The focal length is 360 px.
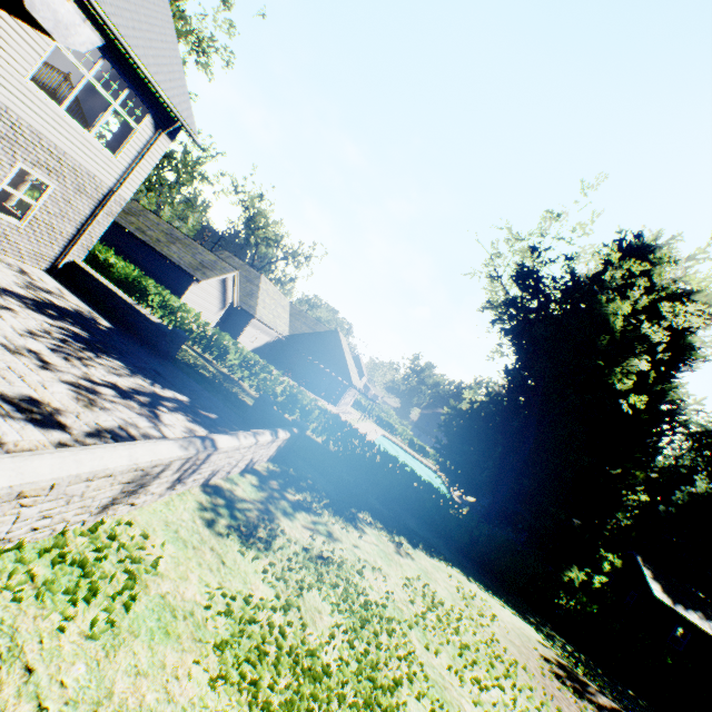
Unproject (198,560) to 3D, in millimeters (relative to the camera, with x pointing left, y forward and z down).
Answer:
(1955, 4422, 2536)

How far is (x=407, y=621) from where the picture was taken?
6.39m

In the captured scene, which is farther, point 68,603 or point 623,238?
point 623,238

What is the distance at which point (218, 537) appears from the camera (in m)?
5.09

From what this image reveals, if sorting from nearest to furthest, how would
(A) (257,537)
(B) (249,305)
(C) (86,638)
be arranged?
(C) (86,638)
(A) (257,537)
(B) (249,305)

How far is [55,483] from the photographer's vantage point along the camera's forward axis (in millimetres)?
3096

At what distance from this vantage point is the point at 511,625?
9.60 m

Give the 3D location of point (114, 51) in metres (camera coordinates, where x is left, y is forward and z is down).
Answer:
(6.78, 9.98, -8.53)

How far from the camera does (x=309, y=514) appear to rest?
7773 mm

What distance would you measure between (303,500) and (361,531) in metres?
1.86

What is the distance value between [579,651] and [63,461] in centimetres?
2016

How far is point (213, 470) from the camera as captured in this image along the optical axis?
6.09m

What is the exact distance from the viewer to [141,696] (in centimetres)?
271

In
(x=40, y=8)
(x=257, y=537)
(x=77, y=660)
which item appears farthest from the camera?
(x=257, y=537)

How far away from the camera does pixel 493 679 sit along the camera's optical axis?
20.6ft

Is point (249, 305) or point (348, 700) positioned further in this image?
point (249, 305)

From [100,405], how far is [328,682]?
548 cm

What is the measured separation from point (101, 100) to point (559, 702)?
22.4 metres

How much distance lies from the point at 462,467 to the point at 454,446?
1.61 meters

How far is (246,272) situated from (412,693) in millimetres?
40448

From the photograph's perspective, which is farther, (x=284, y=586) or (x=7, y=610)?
(x=284, y=586)

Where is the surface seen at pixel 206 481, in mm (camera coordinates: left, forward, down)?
(2576, 6129, 2155)

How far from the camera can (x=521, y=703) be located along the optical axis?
6.16 m
